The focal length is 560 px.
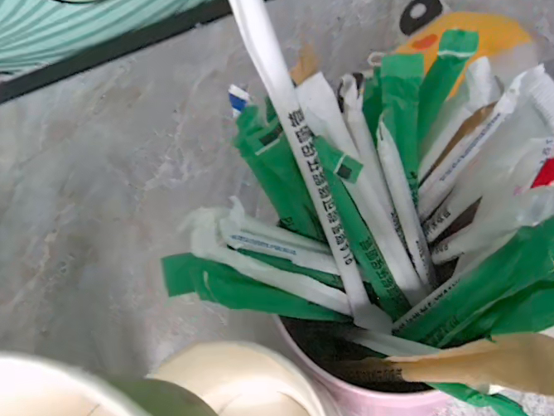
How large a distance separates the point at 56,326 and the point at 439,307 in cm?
30.6

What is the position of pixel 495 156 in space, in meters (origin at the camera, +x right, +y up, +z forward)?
(0.076, 0.016, 0.208)

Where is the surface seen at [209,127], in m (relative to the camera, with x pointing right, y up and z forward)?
(-0.057, 0.061, 0.463)

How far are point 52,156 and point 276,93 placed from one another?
1.188ft

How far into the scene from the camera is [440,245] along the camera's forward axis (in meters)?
0.269

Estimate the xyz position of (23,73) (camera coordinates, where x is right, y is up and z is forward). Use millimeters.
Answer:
(-255, 125, 546)

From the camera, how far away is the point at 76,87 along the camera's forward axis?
0.504 meters

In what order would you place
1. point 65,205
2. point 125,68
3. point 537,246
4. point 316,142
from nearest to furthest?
point 537,246, point 316,142, point 65,205, point 125,68

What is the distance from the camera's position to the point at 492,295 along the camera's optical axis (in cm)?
19.9

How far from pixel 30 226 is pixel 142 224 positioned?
10.4cm

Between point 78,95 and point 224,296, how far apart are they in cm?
36.2

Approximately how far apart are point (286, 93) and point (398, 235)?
0.105 m

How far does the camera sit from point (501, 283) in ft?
0.628

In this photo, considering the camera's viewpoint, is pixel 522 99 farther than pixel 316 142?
No

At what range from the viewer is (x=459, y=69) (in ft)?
0.668

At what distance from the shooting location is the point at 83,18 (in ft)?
1.703

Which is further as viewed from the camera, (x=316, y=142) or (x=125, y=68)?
(x=125, y=68)

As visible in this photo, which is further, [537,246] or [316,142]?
[316,142]

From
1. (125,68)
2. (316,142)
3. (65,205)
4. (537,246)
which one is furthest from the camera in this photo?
(125,68)

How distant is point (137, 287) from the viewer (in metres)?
0.423

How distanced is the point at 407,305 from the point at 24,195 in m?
0.346

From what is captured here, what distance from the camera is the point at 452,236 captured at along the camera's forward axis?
0.843ft

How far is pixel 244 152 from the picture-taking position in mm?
211
